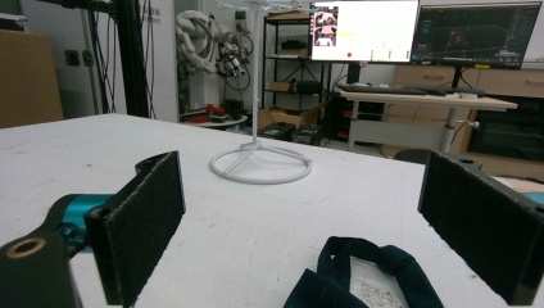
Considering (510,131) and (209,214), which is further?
(510,131)

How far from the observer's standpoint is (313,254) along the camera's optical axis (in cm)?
20.9

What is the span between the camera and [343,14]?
5.314 feet

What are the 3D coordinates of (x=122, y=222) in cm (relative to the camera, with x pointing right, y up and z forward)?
(-3.4, -1.6, 6.3)

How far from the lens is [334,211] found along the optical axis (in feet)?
0.887

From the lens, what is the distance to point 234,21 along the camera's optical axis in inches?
126.70

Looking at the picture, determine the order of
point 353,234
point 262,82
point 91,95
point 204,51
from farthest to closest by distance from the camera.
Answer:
point 262,82
point 204,51
point 91,95
point 353,234

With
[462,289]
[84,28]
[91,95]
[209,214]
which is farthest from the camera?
[91,95]

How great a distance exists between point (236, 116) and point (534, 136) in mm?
2701

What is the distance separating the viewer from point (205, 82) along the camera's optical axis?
3.117m

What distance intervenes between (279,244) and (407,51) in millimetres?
1740

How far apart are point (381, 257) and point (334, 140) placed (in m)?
2.853

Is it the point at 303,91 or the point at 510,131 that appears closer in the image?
the point at 510,131

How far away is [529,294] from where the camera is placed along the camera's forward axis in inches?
2.43

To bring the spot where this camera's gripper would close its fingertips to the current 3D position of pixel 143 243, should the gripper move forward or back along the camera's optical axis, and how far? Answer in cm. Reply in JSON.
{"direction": "back", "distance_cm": 4.1}

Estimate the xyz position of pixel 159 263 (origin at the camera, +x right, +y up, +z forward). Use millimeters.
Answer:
(-78, -76, 192)

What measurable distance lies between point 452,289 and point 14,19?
2947 millimetres

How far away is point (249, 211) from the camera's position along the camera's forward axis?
0.873 feet

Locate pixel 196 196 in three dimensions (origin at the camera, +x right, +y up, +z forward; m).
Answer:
(-0.077, -0.045, 0.288)

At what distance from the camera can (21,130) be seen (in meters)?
0.506

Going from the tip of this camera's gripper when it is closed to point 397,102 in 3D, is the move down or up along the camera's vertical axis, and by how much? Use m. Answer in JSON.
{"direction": "up", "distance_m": 0.252}

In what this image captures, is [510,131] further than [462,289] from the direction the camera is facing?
Yes

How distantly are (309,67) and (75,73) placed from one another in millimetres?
2298

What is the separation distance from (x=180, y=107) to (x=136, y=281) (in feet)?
10.619

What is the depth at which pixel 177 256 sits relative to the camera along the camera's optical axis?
0.201 m

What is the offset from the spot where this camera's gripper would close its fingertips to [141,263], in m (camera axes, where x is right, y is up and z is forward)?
(-0.042, -0.022, -0.042)

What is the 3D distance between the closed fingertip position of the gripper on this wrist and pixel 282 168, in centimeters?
26.3
